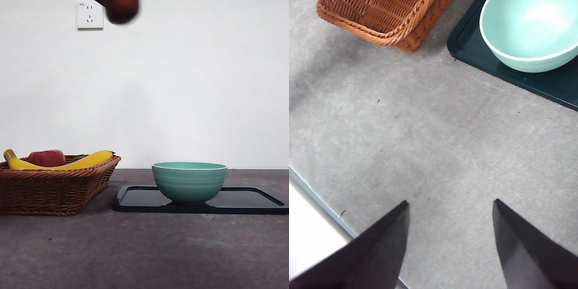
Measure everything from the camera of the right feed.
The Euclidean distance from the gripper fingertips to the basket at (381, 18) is 0.392 metres.
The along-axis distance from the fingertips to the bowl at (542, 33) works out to 0.250 metres.
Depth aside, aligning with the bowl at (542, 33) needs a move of 0.111 metres right and 0.077 metres up.
